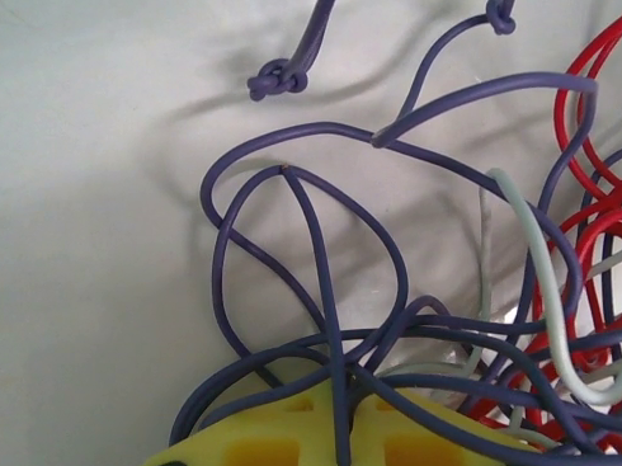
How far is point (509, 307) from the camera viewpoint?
106mm

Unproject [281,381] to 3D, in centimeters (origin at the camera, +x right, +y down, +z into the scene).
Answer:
(-0.5, 2.8, 9.4)

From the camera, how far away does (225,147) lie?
90 mm

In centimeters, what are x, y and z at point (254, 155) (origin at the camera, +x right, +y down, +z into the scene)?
(-1.0, -1.4, 9.1)

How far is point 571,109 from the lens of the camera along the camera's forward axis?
106 mm

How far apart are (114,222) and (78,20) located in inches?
1.33

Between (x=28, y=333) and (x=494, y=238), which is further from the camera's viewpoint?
(x=494, y=238)

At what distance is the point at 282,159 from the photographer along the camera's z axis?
0.303ft

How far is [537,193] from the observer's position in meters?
0.106

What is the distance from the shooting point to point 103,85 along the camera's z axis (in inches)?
3.32

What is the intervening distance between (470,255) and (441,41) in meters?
0.044

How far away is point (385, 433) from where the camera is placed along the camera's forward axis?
68 millimetres

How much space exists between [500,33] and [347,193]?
0.146ft

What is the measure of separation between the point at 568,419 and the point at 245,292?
2.19 inches

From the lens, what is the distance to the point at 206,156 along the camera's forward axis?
89 millimetres

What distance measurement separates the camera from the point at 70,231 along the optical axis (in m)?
0.085

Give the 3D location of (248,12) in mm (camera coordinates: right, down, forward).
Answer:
(-11, -40, 89)

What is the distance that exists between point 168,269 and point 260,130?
30 millimetres

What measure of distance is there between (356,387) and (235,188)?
0.132 ft
